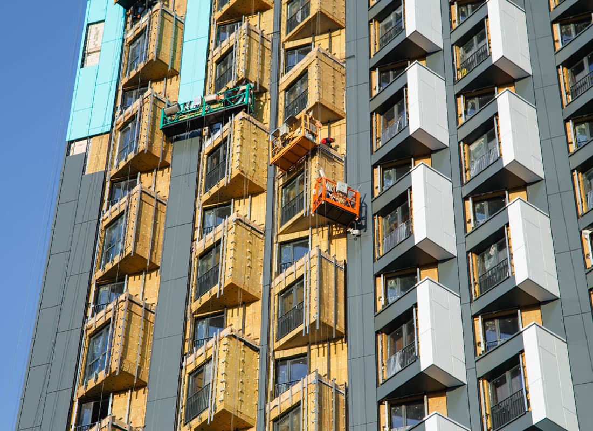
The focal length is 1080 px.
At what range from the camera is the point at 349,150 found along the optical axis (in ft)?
184

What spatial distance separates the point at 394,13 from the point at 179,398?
79.8ft

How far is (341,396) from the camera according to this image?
47.8 m

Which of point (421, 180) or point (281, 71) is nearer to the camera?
point (421, 180)

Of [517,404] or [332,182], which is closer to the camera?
[517,404]

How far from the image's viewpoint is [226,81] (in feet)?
205

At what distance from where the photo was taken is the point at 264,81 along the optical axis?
61594mm

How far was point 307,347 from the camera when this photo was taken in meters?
50.6

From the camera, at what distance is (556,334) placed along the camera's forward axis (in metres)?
44.2

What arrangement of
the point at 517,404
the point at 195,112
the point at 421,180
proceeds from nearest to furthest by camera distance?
the point at 517,404 → the point at 421,180 → the point at 195,112

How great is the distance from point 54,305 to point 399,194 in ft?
67.4

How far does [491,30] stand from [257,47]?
14.5 meters

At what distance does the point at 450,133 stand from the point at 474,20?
6.71m

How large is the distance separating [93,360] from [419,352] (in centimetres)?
1851

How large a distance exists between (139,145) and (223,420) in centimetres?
1899

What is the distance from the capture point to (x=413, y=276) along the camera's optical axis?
50531 mm

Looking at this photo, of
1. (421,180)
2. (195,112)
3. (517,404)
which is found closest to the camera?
(517,404)

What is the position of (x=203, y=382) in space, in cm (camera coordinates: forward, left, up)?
(5128, 441, -792)

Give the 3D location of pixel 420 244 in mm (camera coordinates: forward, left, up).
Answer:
(48906, -5598, -1329)

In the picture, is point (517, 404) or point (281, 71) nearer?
point (517, 404)

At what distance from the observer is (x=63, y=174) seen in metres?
64.9

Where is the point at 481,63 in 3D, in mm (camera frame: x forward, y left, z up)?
(53781, -9214, 7551)

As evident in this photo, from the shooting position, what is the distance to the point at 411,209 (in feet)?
166
